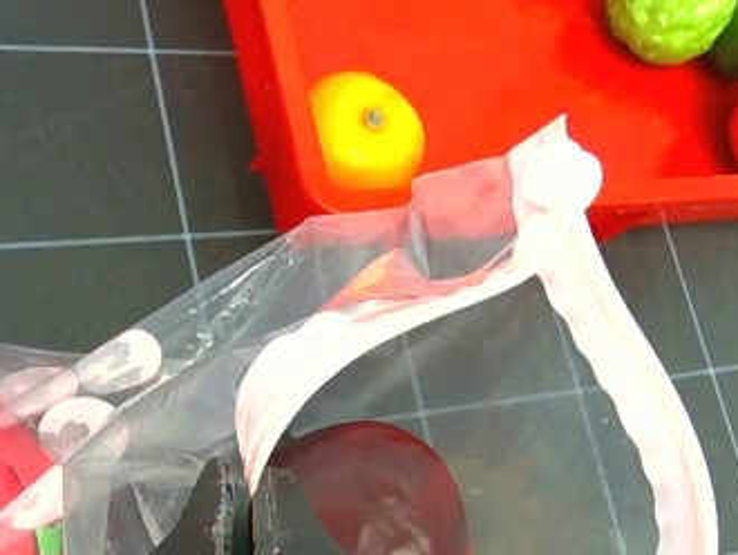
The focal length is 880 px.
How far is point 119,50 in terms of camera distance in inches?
18.40

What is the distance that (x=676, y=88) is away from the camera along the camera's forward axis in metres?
0.64

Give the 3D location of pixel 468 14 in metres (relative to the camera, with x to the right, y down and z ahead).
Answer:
(0.060, -0.163, 0.581)

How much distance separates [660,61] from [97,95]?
0.37 m

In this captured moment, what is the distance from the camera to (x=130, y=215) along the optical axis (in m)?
0.43

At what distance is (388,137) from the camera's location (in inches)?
17.43

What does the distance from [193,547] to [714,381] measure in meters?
0.52

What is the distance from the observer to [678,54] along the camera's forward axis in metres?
0.61

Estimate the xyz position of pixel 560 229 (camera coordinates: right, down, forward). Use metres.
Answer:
(0.042, -0.010, 0.202)

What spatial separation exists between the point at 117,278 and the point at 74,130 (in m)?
0.08

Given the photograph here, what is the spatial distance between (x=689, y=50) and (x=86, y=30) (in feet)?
1.24

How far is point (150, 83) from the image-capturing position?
468mm

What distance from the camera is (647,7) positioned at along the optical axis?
0.59 meters

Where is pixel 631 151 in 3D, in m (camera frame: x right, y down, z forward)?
(0.167, -0.079, 0.598)

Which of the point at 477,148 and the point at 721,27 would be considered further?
the point at 721,27

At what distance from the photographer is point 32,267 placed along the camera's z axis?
401mm

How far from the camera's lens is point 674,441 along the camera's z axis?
0.676 feet

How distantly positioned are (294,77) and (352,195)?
6.1cm
